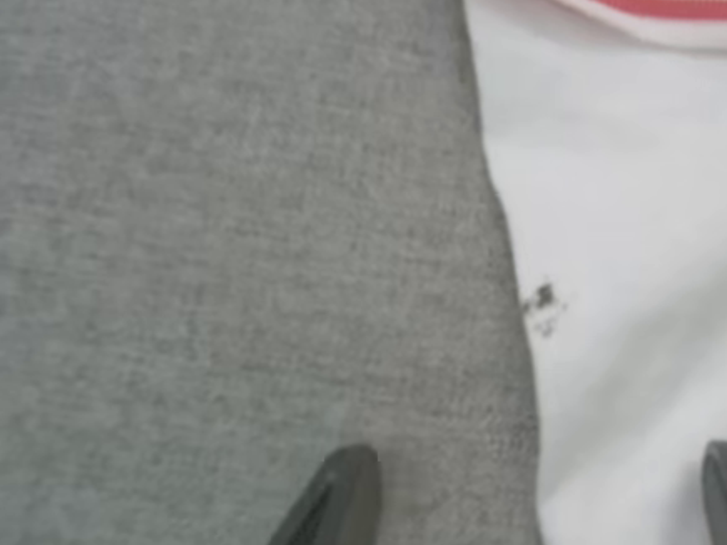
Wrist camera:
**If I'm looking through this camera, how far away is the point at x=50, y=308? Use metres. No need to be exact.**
About 0.11 metres

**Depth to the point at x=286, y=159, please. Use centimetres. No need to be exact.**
About 12 centimetres

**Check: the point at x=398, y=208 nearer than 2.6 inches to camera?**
No

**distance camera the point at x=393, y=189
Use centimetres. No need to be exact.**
About 12 centimetres

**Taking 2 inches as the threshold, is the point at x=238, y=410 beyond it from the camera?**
Yes

